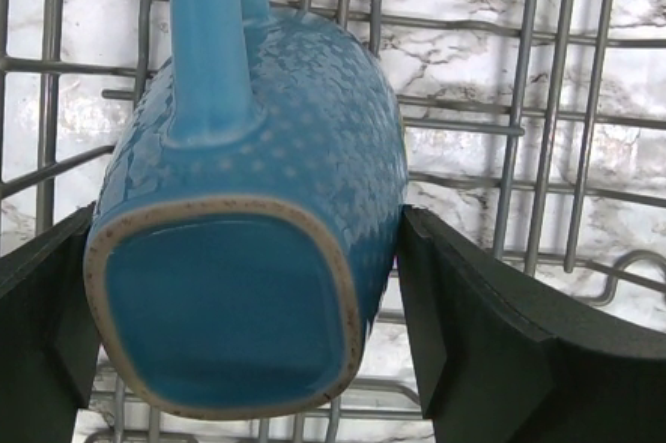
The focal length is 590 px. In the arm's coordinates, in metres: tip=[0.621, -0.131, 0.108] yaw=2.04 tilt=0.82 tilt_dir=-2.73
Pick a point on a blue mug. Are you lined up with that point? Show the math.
Blue mug: pixel (245, 224)
Spot straight below the gripper: (256, 223)
Gap right in the image ≈ -0.002 m
Gap up in the image ≈ 0.010 m
Image right, in the arm's axes = (cos(yaw), sin(yaw)) = (cos(2.04), sin(2.04)) = (-0.452, 0.892)
Image up, in the arm's axes = (-sin(yaw), cos(yaw)) = (-0.892, -0.452)
Move = gap right · image right + gap up · image up = -0.002 · (-0.452, 0.892) + 0.010 · (-0.892, -0.452) = (-0.008, -0.006) m
Target = tip + move = (0.621, -0.131) + (-0.008, -0.006) = (0.613, -0.137) m
Distance to move = √((-0.008)² + (-0.006)²) = 0.010 m
Lined up (within 0.02 m)? 0.010 < 0.02, so yes
